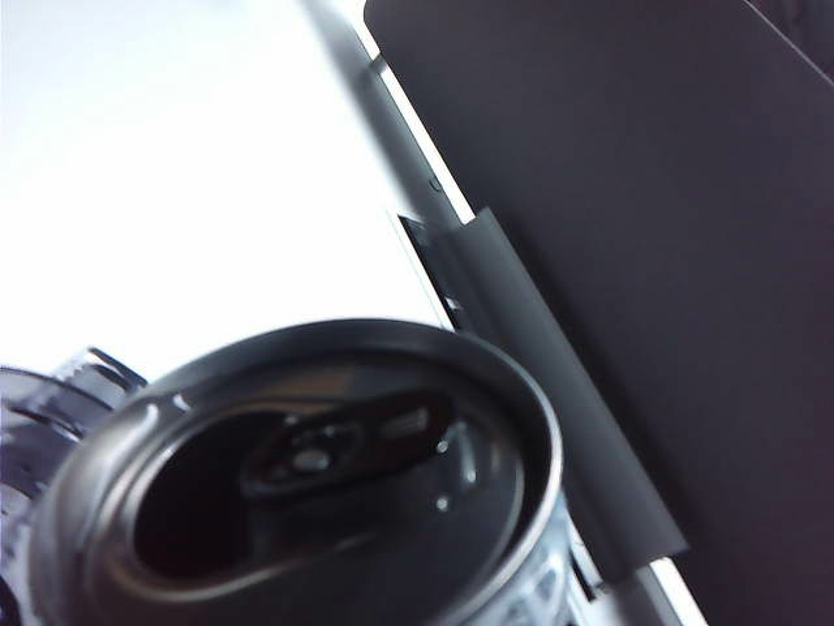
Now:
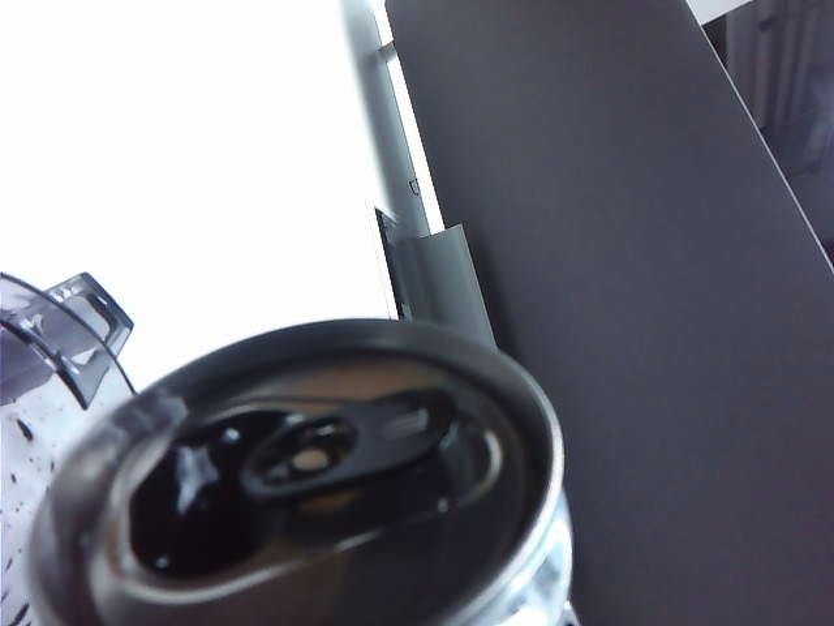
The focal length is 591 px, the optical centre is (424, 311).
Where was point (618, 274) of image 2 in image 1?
[659, 211]
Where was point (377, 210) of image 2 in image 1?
[400, 217]
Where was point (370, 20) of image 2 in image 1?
[353, 39]
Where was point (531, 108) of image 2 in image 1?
[527, 73]
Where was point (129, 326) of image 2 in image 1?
[142, 383]
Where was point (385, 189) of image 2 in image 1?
[405, 196]
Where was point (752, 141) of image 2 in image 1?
[762, 34]
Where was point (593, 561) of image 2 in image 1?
[711, 509]
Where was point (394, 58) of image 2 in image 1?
[386, 68]
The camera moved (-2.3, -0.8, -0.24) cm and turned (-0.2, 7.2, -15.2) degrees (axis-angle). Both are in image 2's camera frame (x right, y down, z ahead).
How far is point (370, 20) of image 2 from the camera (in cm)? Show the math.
Match in image 1: (353, 39)
Lens distortion: small
Corrected for the turn = (353, 39) rotated by (0.2, -7.2, 15.2) degrees = (353, 13)
Shift in x = 353 - 370 = -17 px
Pixels from centre = 353 - 424 = -71 px
Depth = (focal length · move right - pixels from centre · move ahead) / shift = (591 · (-2.3) - (-71) · (-0.24)) / (-17) = (-1359.3 - 17.04) / (-17) = -1376.34 / (-17) = 81.0 cm
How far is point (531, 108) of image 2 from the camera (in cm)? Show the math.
Match in image 1: (527, 73)
Lens distortion: small
Corrected for the turn = (527, 73) rotated by (0.2, -7.2, 15.2) degrees = (510, 100)
Shift in x = 510 - 531 = -21 px
Pixels from centre = 510 - 424 = 86 px
Depth = (focal length · move right - pixels from centre · move ahead) / shift = (591 · (-2.3) - 86 · (-0.24)) / (-21) = (-1359.3 - (-20.64)) / (-21) = -1338.66 / (-21) = 63.7 cm
